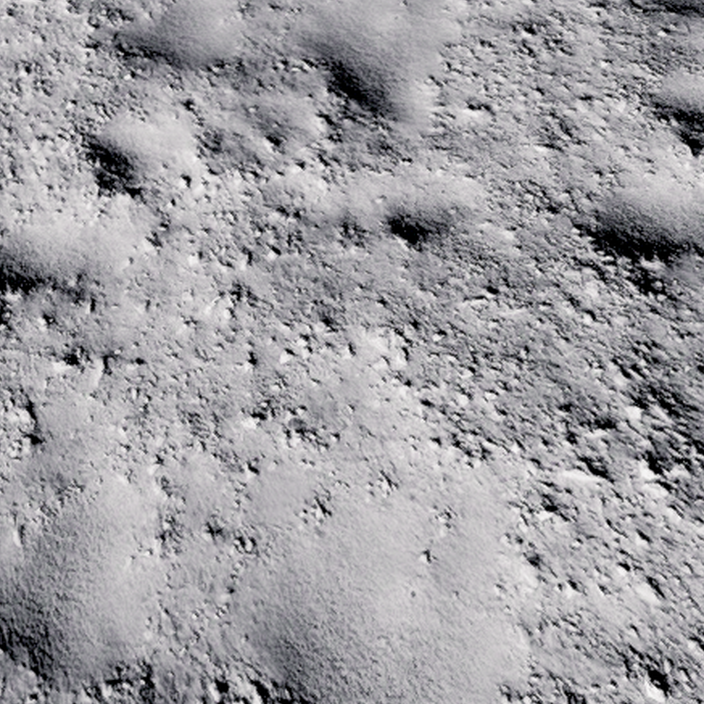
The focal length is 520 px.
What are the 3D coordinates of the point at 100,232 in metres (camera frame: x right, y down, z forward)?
(-1.79, -0.86, 3.73)

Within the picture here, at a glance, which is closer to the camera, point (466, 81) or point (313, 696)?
point (313, 696)

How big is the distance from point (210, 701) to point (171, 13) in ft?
16.5

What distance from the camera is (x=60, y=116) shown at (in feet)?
13.6

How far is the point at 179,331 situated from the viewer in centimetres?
331

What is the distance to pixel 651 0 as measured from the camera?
12.1ft

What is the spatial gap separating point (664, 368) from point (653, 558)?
964 mm

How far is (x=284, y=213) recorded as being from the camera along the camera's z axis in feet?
11.7

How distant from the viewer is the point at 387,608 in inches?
98.2

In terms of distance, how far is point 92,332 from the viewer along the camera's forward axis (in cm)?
341

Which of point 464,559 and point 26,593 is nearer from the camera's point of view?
point 464,559

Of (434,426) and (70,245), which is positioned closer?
(434,426)

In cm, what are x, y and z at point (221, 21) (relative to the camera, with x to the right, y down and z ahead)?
(-111, -282, 431)

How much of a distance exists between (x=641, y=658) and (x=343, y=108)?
375 cm

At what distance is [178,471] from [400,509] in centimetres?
126

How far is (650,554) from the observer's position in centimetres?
234

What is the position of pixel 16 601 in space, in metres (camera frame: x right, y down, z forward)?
(-1.72, 1.28, 2.82)

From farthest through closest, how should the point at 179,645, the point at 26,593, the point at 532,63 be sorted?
the point at 532,63 > the point at 26,593 > the point at 179,645

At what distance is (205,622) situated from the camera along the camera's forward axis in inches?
104

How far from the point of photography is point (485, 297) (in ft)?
9.94

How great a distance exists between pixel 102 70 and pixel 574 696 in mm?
5243

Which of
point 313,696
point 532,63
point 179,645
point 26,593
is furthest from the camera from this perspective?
point 532,63

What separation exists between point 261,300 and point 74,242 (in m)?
1.53
